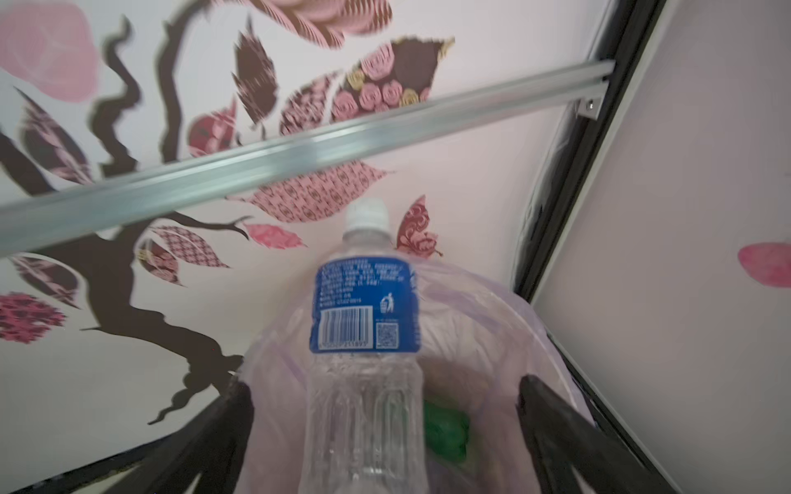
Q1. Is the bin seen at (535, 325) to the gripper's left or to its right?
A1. I'm going with right.

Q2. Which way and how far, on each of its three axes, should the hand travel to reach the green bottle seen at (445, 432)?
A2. 0.093 m to the right, 0.338 m down and 0.177 m forward.

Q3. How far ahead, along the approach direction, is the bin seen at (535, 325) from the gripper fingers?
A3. 0.118 m ahead.

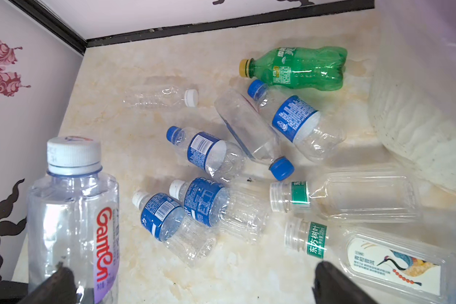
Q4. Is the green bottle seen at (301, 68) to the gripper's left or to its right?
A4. I'm going with right.

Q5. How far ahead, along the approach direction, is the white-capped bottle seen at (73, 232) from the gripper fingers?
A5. 0.049 m ahead.

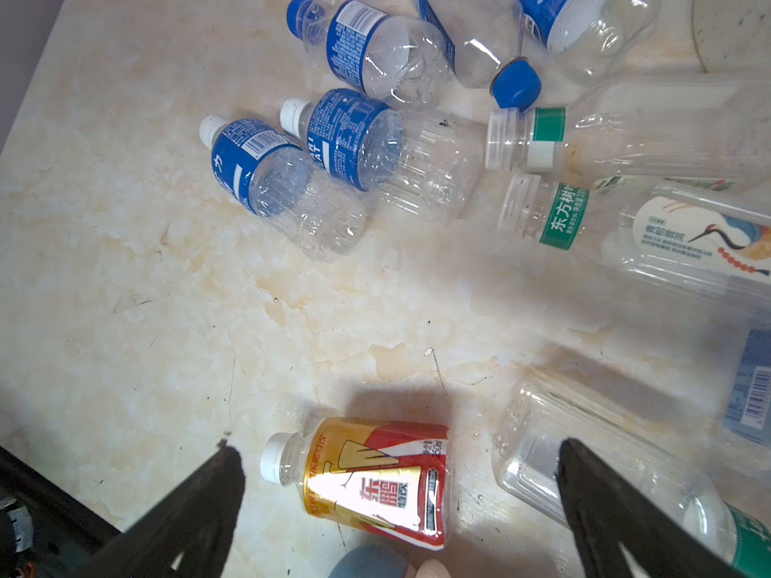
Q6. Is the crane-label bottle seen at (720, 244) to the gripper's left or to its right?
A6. I'm going with right.

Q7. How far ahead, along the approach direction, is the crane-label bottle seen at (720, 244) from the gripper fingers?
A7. 0.095 m ahead.

